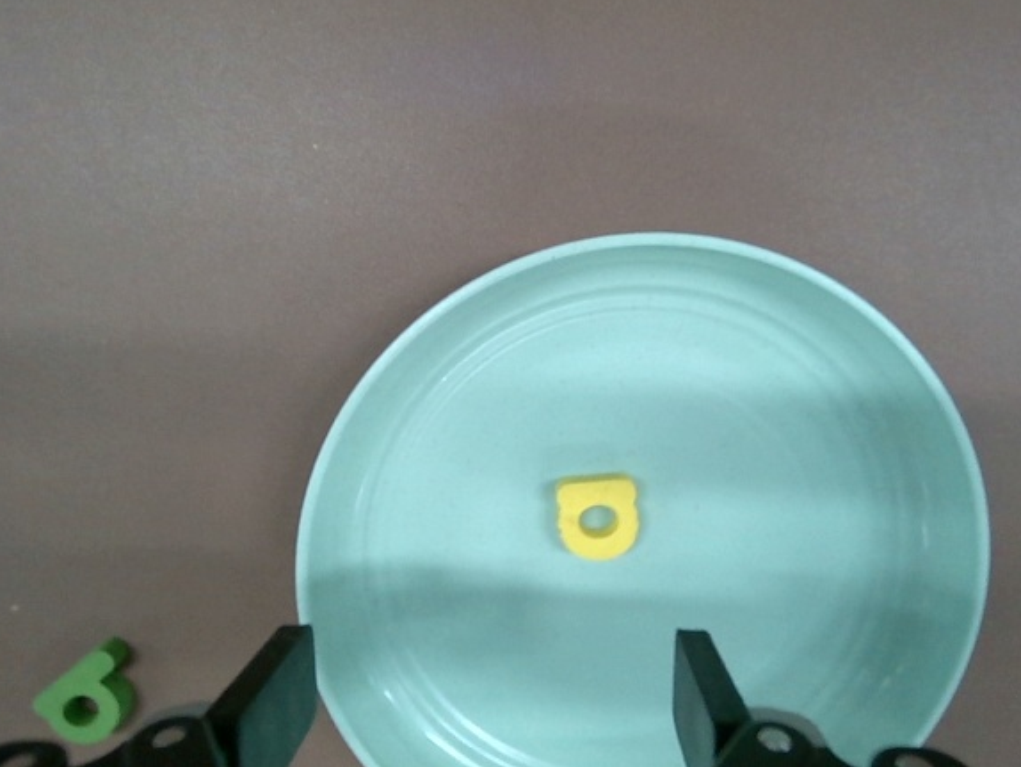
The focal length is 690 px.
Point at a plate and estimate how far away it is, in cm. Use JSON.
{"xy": [792, 444], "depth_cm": 21.0}
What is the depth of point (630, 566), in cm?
21.7
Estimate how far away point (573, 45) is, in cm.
19.5
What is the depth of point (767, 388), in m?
0.206
